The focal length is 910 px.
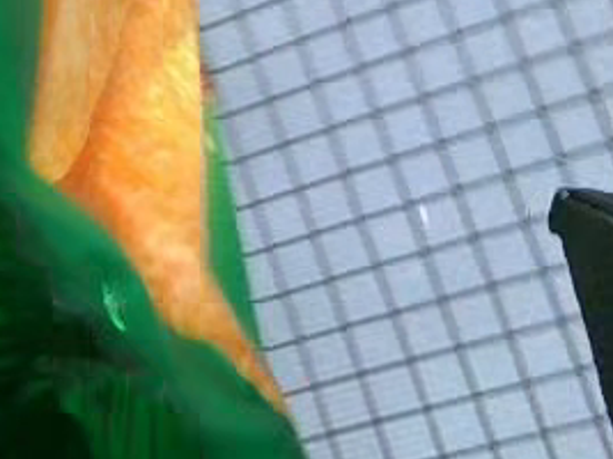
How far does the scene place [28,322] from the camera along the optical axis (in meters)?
0.067

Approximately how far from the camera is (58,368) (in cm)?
6.9

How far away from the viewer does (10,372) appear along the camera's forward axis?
69 millimetres

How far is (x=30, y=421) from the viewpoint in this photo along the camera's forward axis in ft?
0.232

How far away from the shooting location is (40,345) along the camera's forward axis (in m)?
0.068

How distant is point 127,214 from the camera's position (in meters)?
0.072
